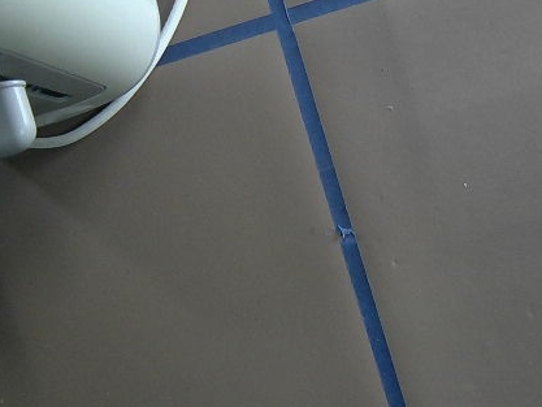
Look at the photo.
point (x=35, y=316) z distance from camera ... 38.7 cm.
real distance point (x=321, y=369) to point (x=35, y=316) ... 17.9 cm.
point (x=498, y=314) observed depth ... 35.1 cm.
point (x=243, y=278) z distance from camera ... 37.0 cm.
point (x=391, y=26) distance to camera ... 35.3 cm.
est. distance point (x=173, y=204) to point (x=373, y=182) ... 12.2 cm.
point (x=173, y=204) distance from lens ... 37.3 cm.
